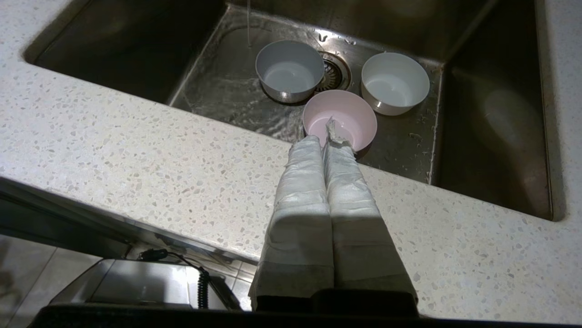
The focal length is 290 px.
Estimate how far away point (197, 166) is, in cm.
23.2
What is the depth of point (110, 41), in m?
0.369
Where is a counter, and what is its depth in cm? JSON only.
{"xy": [136, 150], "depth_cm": 23.3}
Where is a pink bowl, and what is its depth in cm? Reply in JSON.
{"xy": [347, 116], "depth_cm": 52.4}
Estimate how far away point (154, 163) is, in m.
0.230
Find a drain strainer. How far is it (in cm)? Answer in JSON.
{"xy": [333, 76], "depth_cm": 57.0}
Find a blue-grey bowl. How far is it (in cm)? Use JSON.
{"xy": [289, 69], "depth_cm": 57.1}
